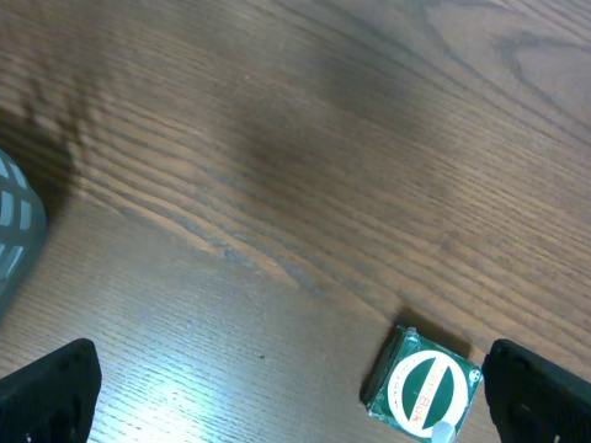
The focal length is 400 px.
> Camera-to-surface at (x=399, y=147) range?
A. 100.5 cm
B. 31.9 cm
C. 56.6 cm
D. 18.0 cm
B
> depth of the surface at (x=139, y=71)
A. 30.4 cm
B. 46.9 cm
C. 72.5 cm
A
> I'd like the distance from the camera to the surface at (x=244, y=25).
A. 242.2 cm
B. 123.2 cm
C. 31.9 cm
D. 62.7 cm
C
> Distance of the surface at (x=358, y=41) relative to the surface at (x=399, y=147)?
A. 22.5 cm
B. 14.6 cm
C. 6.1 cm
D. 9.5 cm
D
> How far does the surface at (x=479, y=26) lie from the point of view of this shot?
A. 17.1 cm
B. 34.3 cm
B
